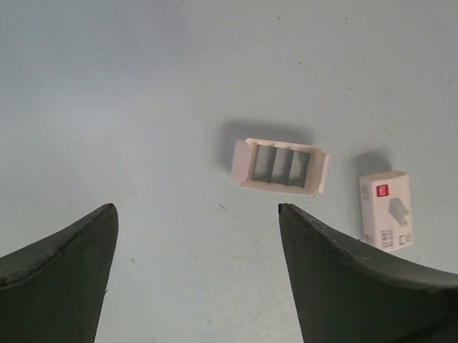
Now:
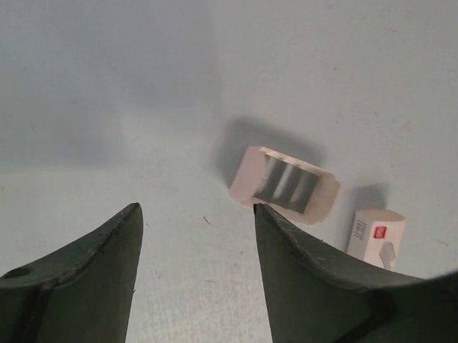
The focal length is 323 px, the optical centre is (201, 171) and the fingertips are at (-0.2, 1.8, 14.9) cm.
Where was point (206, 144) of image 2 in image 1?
[205, 146]
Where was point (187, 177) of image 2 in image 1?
[197, 174]
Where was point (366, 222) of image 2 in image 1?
[367, 184]
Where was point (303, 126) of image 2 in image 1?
[284, 114]
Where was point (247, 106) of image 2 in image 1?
[231, 110]
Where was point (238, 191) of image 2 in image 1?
[238, 177]
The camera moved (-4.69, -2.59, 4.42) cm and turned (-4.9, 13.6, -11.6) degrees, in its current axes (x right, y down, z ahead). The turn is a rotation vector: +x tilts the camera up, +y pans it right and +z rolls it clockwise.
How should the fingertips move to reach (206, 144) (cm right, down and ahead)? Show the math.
In image 1: (205, 146)
Lens distortion: small
With the camera's turn undone = (205, 146) rotated by (4.9, -13.6, 11.6) degrees = (135, 111)
Parallax in x = 135 − 206 = -71 px
Pixels from centre = 135 − 201 = -66 px
Depth = (focal length × move right − pixels from centre × move ahead) ÷ parallax = (323 × (-4.69) − (-66) × 4.42) ÷ (-71) = (-1514.87 − (-291.72)) ÷ (-71) = -1223.15 ÷ (-71) = 17.2 cm
Right of the camera = (x − centre x) × depth ÷ focal length = (206 − 201) × 17.2 ÷ 323 = 0.3 cm
Down from the camera = (y − centre y) × depth ÷ focal length = (144 − 171) × 17.2 ÷ 323 = -1.4 cm
Offset = (right, down, depth) − fingertips = (0.3, -1.4, 17.2) − (-0.2, 1.8, 14.9) = (0.5, -3.2, 2.3) cm
Between the fingers? no
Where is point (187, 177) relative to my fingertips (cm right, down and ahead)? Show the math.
In image 1: (197, 174)
Lens distortion: small
With the camera's turn undone = (197, 174) rotated by (4.9, -13.6, 11.6) degrees = (121, 137)
Parallax in x = 121 − 187 = -66 px
Pixels from centre = 121 − 201 = -80 px
Depth = (focal length × move right − pixels from centre × move ahead) ÷ parallax = (323 × (-4.69) − (-80) × 4.42) ÷ (-66) = (-1514.87 − (-353.6)) ÷ (-66) = -1161.27 ÷ (-66) = 17.6 cm
Right of the camera = (x − centre x) × depth ÷ focal length = (187 − 201) × 17.6 ÷ 323 = -0.8 cm
Down from the camera = (y − centre y) × depth ÷ focal length = (177 − 171) × 17.6 ÷ 323 = 0.3 cm
Offset = (right, down, depth) − fingertips = (-0.8, 0.3, 17.6) − (-0.2, 1.8, 14.9) = (-0.6, -1.5, 2.7) cm
Between the fingers? no
